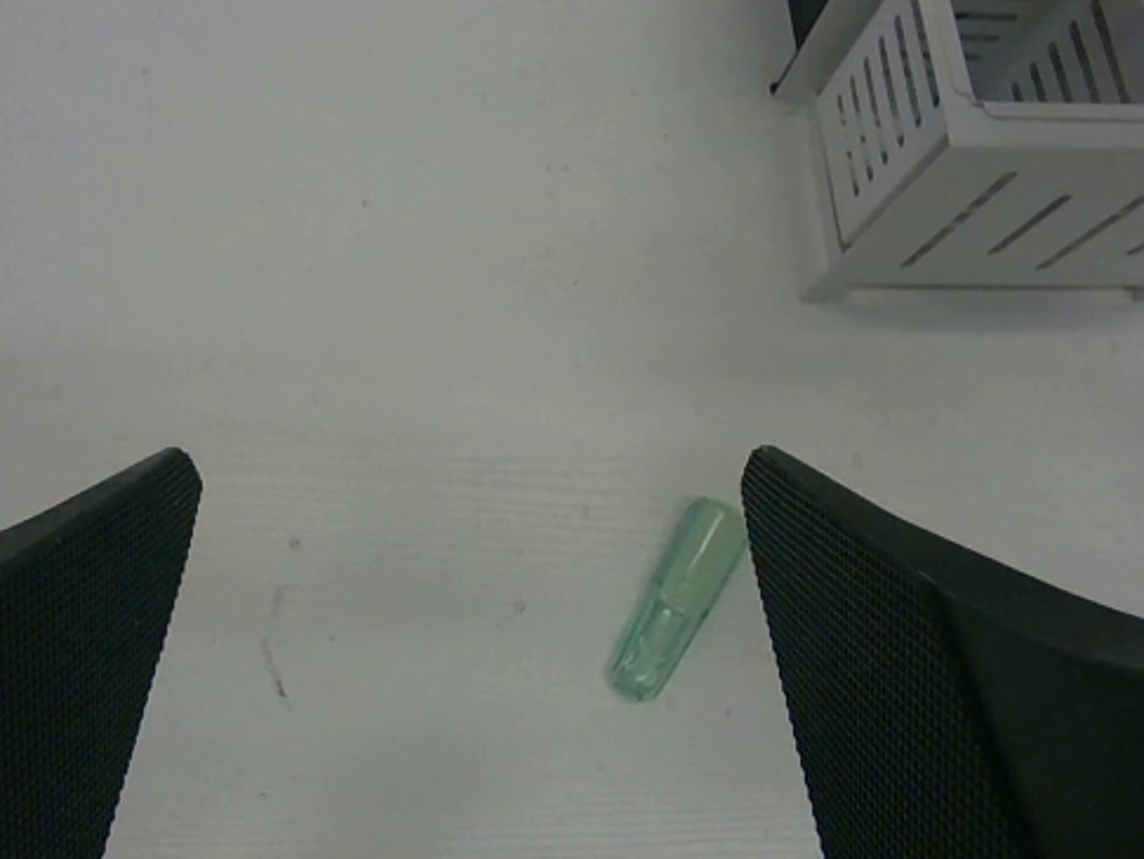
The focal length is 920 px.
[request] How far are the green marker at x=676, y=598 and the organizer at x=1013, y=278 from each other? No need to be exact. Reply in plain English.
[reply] The distance from the green marker at x=676, y=598 to the organizer at x=1013, y=278 is 0.21 meters.
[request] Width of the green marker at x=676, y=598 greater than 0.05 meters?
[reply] no
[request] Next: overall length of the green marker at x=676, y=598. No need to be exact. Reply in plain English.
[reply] Tip to tip, the green marker at x=676, y=598 measures about 0.09 meters.
